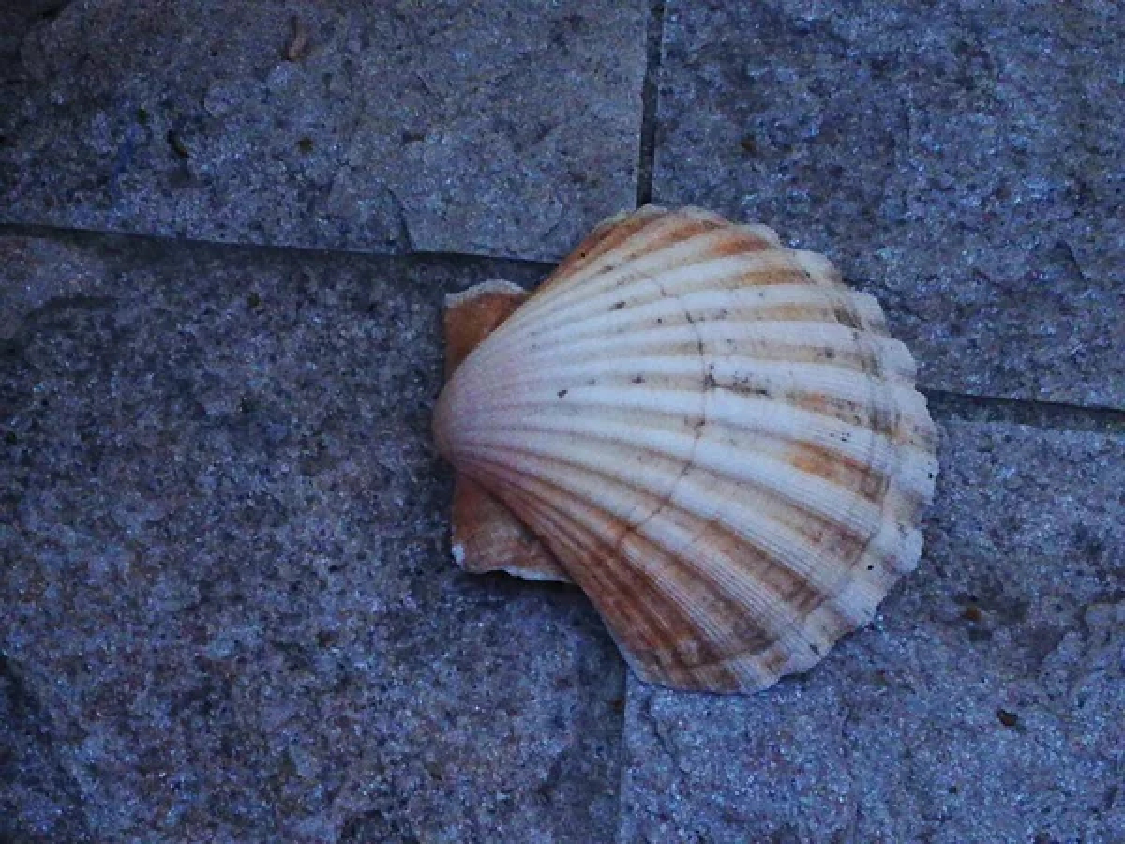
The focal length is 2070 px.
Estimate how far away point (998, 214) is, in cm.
50.0
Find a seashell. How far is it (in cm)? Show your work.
Pixel: (689, 443)
Endpoints: (449, 304), (914, 567)
Size in the image = sqrt((914 - 449)^2 + (567 - 304)^2) = 534 px
Real size ≈ 12.0 cm
Depth = focal length * real size / size in the image = 2070 * 12.0 / 534 = 46.5 cm
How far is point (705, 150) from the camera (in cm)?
50.3
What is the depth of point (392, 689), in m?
0.480
